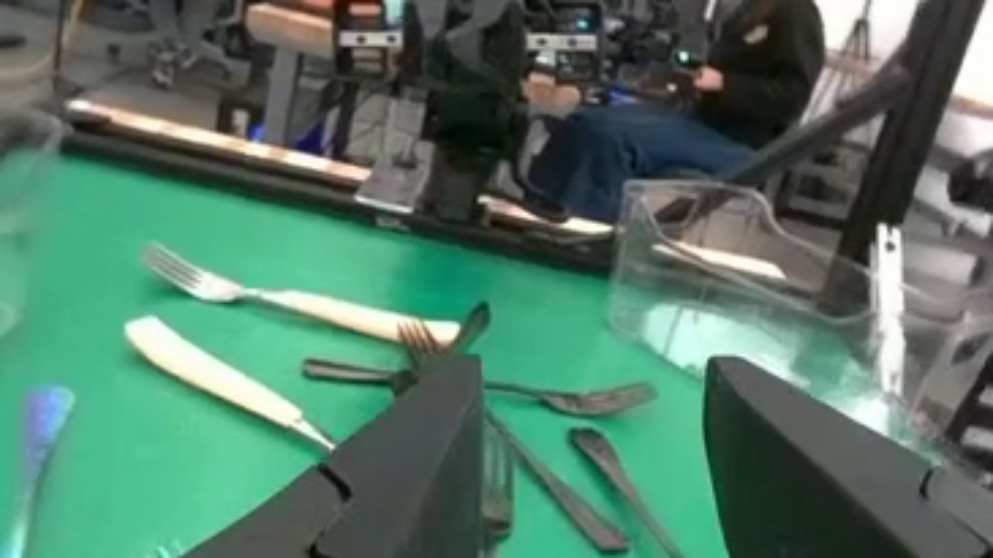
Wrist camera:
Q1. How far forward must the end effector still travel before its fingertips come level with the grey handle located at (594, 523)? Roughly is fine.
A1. Along the gripper's pointing direction, the grey handle located at (594, 523) lies ahead of the fingertips by 10 inches.

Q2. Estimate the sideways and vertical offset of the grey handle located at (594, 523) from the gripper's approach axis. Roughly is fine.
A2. To center the grey handle located at (594, 523) on the tool axis, the gripper moves 1 inch to the right and 8 inches down.

